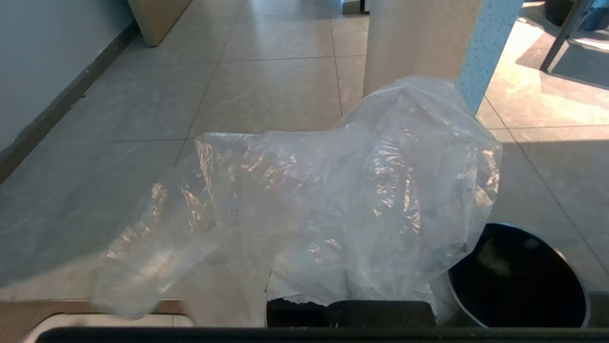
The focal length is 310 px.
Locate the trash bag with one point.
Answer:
(342, 190)

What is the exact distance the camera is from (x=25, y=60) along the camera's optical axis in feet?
3.86

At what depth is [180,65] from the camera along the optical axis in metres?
1.60

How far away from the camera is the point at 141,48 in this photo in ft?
5.79

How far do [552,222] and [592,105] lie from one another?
0.71 metres

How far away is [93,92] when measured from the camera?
1.46m

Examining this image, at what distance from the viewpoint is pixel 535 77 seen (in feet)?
4.56

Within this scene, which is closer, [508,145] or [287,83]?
[508,145]

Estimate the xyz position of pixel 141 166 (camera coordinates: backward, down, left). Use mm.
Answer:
(-1094, -24, 583)

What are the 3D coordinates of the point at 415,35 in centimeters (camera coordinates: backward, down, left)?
(-48.2, -21.7, -17.3)

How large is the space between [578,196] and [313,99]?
0.97 meters

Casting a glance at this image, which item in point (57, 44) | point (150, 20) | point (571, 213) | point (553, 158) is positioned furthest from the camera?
point (150, 20)

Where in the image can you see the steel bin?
(518, 281)

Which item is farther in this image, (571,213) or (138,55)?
(138,55)

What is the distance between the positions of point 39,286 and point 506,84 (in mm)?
1831

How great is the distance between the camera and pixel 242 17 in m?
2.01

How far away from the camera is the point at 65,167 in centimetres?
110.9

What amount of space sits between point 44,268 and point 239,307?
0.57 metres

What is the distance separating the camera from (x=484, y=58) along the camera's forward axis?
1.094ft
